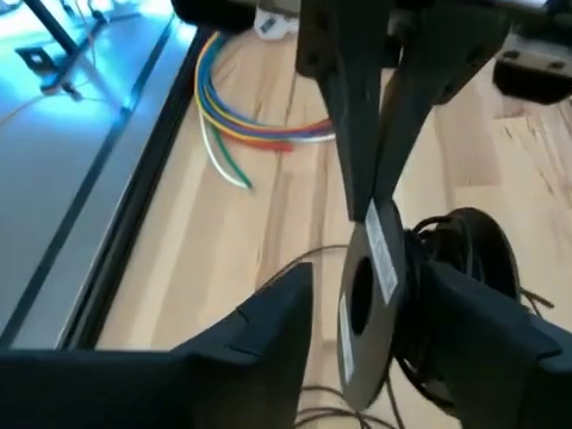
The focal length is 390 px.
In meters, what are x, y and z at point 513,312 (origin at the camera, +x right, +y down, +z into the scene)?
(0.042, 0.018, 0.067)

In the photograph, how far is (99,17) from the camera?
3013mm

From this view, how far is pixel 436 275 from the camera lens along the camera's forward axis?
0.089m

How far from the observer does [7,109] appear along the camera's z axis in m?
2.527

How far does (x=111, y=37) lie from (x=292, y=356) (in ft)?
10.490

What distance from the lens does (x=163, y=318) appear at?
0.349 meters

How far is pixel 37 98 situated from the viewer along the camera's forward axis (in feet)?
8.251

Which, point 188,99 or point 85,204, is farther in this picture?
point 85,204

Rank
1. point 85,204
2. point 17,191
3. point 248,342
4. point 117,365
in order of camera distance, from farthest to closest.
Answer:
point 17,191
point 85,204
point 248,342
point 117,365

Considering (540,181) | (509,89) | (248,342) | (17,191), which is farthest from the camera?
(17,191)

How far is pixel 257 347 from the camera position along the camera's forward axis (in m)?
0.061

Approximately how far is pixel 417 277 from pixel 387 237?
0.53 inches

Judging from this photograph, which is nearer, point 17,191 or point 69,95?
point 17,191

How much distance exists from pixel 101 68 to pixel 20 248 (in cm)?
133.1

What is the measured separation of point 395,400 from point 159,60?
253.9 cm

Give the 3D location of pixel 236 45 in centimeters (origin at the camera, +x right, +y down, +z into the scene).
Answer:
(-7.2, -25.2, 58.6)

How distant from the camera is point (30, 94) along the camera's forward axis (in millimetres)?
2569

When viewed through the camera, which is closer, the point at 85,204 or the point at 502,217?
the point at 502,217

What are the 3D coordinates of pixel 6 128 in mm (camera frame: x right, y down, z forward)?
(-1605, -498, 2388)

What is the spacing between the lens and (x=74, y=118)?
2261mm

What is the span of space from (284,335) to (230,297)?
0.282 m

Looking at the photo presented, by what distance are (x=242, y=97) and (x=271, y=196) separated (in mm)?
178

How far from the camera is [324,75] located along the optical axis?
0.165 m
